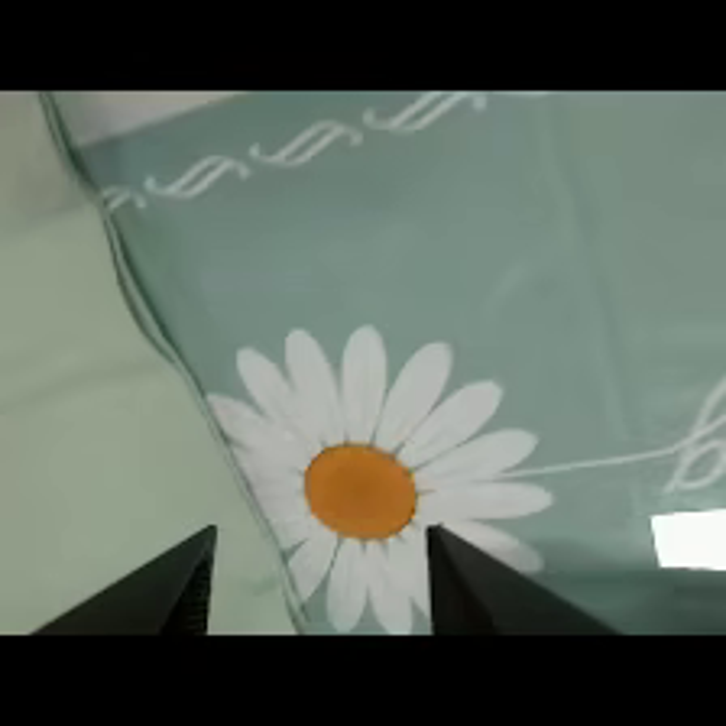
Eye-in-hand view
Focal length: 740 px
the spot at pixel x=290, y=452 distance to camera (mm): 253
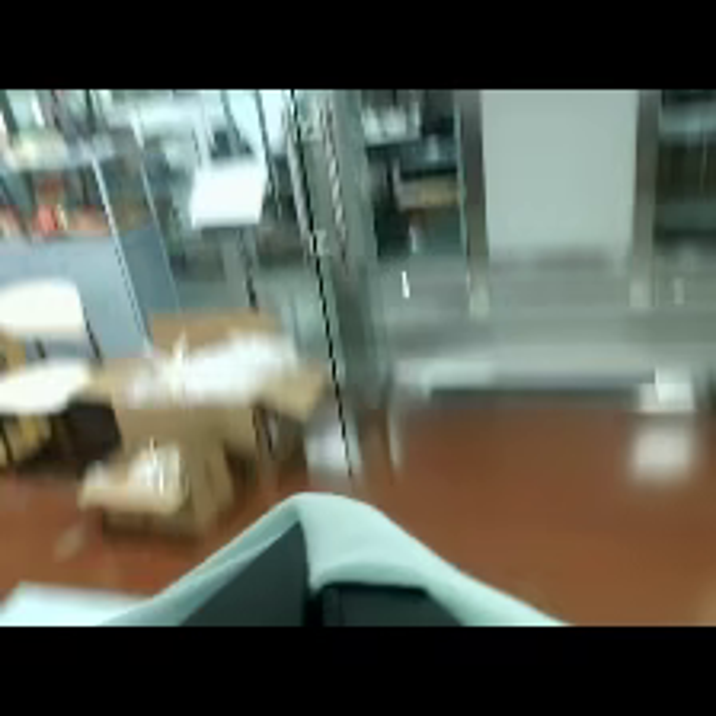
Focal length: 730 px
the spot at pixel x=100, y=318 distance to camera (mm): 3362
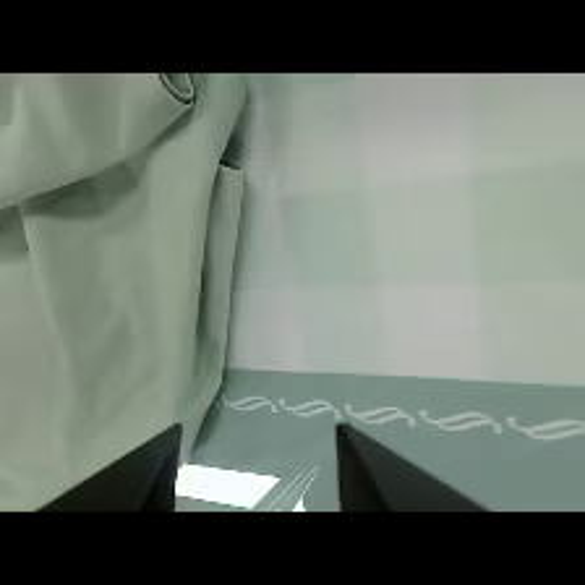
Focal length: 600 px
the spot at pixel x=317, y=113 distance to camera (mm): 233
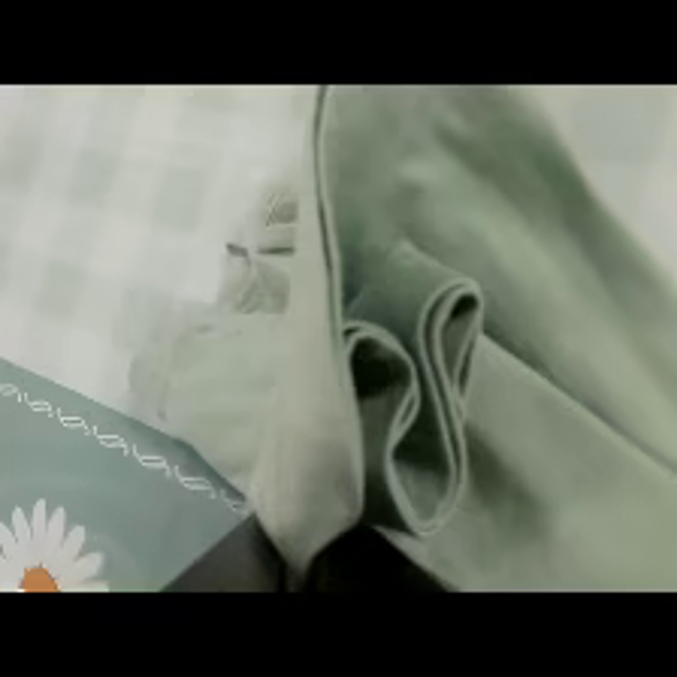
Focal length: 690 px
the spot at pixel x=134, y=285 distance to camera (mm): 433
